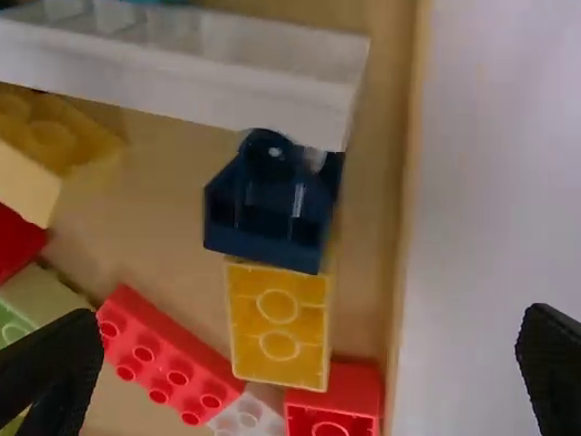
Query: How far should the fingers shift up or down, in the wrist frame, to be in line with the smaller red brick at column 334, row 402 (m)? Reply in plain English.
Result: 0.063m down in the wrist view.
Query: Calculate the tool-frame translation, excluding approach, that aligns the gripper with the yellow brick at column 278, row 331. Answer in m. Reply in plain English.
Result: Move 0.010m to the left and 0.032m down to align with the yellow brick at column 278, row 331.
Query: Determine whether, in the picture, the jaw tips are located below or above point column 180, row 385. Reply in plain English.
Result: In the picture, the jaw tips are above point column 180, row 385.
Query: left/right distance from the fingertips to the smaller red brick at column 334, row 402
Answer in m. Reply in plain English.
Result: 0.008m to the right.
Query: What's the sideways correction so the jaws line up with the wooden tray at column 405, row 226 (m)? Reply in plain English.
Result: 0.030m to the right, roughly.
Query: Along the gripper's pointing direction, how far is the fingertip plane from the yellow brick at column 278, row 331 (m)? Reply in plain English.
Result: Around 0.031m forward.
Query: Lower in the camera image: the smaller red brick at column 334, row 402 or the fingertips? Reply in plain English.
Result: In the camera image, the smaller red brick at column 334, row 402 appears lower than the fingertips.
